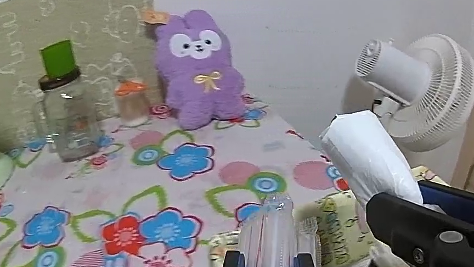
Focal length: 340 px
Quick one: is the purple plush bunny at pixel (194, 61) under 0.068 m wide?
Nope.
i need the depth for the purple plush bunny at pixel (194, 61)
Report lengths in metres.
Around 0.525 m.
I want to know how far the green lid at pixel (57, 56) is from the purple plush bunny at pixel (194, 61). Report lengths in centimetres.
Around 22.3 cm, point to point.
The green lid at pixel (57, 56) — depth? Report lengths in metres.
0.405 m.
